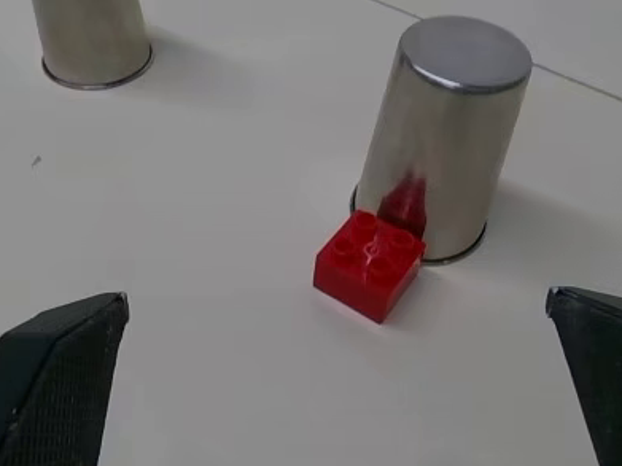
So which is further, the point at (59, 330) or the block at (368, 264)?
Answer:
The block at (368, 264)
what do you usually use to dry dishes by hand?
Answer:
A dish towel.
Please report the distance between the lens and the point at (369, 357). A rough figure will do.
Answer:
0.21 m
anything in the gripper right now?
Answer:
No, it's open and empty.
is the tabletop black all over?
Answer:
No, it's white.
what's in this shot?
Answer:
A wrist-camera view of a white surface with a red toy brick next to an upside-down-looking metal cylinder, another metal cylinder at the top left, and dark gripper fingers at the sides.
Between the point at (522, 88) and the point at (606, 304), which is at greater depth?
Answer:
The point at (522, 88)
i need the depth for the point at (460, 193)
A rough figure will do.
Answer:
0.22 m
